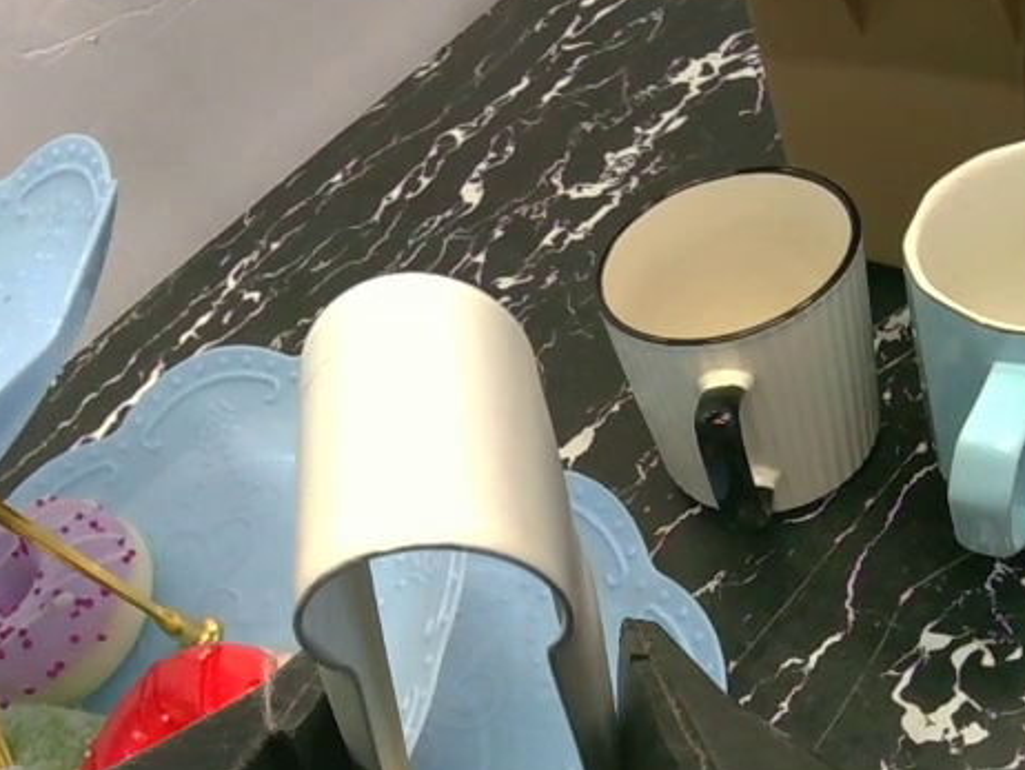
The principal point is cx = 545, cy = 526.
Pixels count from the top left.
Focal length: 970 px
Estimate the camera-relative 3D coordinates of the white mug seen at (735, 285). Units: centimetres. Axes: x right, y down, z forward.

6.1, -7.8, 31.1

